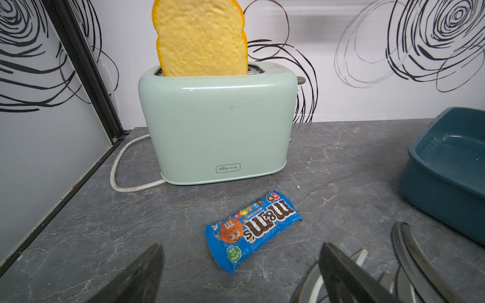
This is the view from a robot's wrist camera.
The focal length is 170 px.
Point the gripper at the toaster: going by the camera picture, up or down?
Looks like up.
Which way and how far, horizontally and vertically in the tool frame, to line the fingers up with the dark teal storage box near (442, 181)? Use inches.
You'd move 9.9 inches to the right and 1.5 inches down.
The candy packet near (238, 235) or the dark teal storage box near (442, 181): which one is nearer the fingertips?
The candy packet is nearer.
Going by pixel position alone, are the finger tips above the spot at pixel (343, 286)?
Yes.
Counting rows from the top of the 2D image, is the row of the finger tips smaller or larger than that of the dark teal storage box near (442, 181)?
The row number is larger for the finger tips.
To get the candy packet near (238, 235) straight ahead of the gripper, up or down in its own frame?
In gripper coordinates, pointing straight at the candy packet near (238, 235) requires the gripper to move down.
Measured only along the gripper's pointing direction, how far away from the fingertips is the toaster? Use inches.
6.1 inches ahead.
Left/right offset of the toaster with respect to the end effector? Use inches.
My estimate is 1.1 inches to the left.
